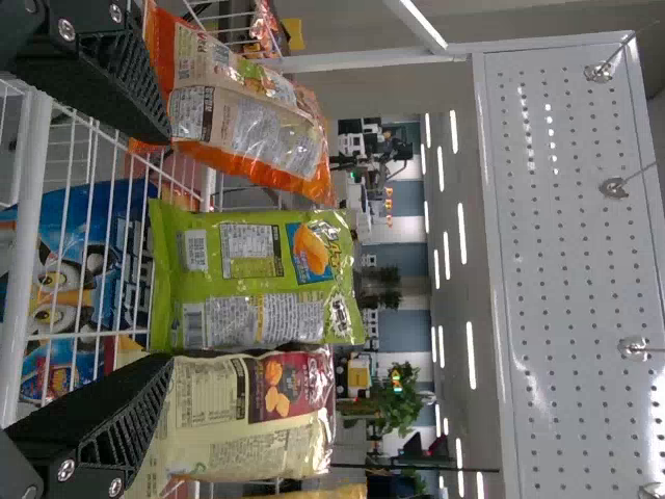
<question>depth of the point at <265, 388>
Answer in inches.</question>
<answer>15.4</answer>
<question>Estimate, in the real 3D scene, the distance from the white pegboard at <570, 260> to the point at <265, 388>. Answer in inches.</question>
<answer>13.6</answer>
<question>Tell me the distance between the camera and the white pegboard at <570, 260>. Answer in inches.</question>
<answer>17.3</answer>
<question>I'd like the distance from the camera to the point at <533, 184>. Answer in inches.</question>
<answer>18.1</answer>
